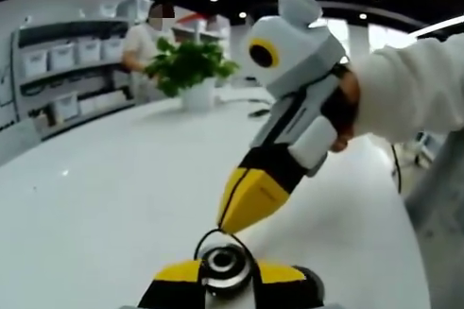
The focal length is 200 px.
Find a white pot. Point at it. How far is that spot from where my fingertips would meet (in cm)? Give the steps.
Where the fingertips would meet: at (231, 261), depth ~ 11.6 cm
White pot: at (197, 98), depth ~ 73.8 cm
Ahead = object depth - fingertip depth = 73.8 - 11.6 = 62.2 cm
Right of the fingertips ~ -11.6 cm
Down from the fingertips ~ -32.5 cm
Distance = sqrt(ahead**2 + right**2 + down**2) = sqrt(62.2**2 + (-11.6)**2 + (-32.5)**2) = 71.1 cm
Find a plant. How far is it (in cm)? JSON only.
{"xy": [184, 65], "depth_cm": 64.7}
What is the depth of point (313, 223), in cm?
18.4
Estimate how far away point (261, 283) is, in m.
0.08
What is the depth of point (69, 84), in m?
1.75
